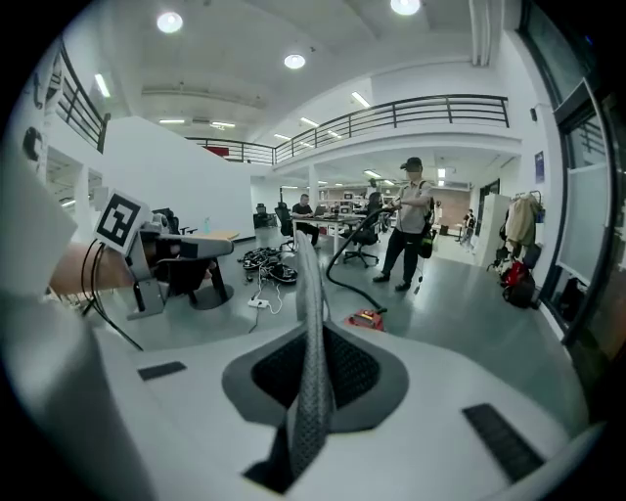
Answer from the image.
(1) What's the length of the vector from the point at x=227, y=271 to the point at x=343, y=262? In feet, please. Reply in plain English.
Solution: Roughly 6.8 feet in a straight line.
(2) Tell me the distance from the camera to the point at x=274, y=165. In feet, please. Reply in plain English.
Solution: I'd say 19.3 feet.
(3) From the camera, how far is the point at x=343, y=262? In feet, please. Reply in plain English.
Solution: Estimated at 8.7 feet.
